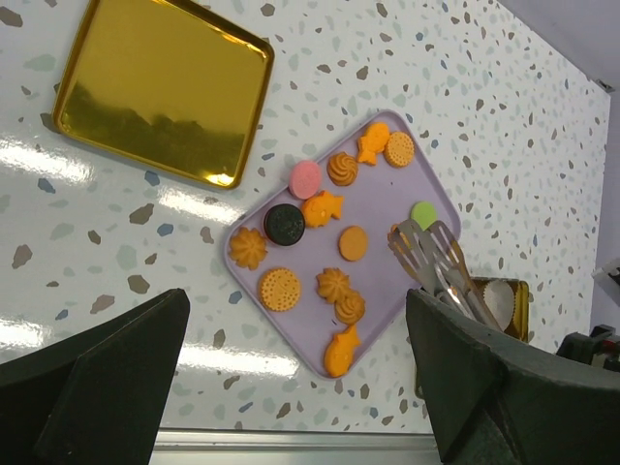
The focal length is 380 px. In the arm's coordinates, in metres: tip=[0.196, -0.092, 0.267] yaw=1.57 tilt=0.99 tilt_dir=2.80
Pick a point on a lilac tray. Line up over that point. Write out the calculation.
Lilac tray: at (387, 188)
Where the gripper would land: (187, 274)
Offset right in the image ~ 0.252 m
Offset up in the image ~ 0.108 m
Image right, in the arm's axes = (cos(yaw), sin(yaw)) = (cos(1.57), sin(1.57)) = (0.001, 1.000)
Image up, in the arm's axes = (-sin(yaw), cos(yaw)) = (-1.000, 0.001)
Move = offset right * image right + offset up * image up = 0.252 * (0.001, 1.000) + 0.108 * (-1.000, 0.001) = (-0.108, 0.252) m
Goal = tip + move = (0.196, -0.092) + (-0.108, 0.252) = (0.088, 0.160) m
Distance to move = sqrt((-0.108)**2 + 0.252**2) = 0.274 m
Lined up before the move (within 0.02 m)? 0.274 >= 0.02, so no
